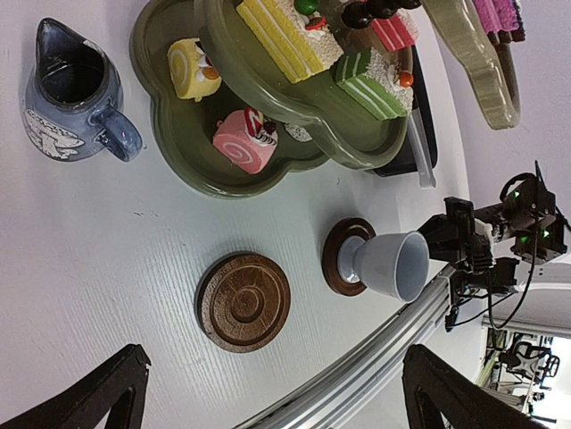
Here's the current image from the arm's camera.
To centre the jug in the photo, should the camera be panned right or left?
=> left
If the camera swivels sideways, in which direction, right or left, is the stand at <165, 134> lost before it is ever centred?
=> right
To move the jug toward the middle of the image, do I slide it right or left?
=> right
